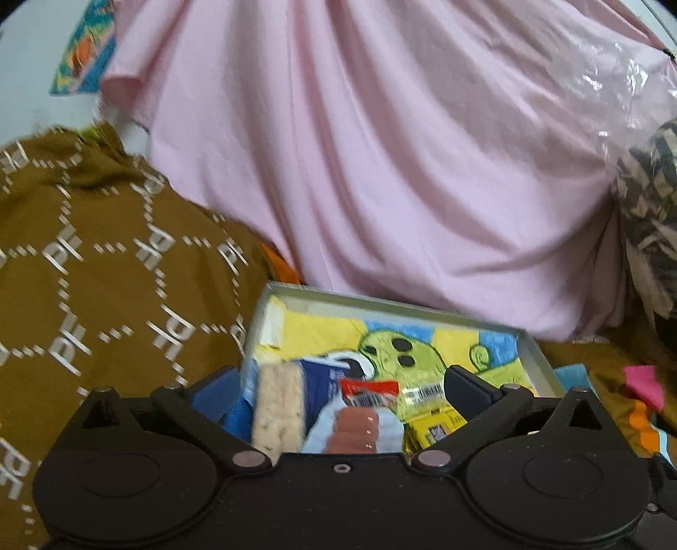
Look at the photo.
Input: How far away does pixel 609,356 sit from the point where this was shot?
Output: Approximately 0.35 m.
Input: How far away does the pink sheet at 381,169 sit from the point where this was shot?
Output: Approximately 0.38 m.
Input: How far away does the brown cloth at 106,275 sit from the point where this was shot?
Output: Approximately 0.18 m.
Input: How far away does pixel 403,52 sit from the point where this was shot?
Output: Approximately 0.34 m.
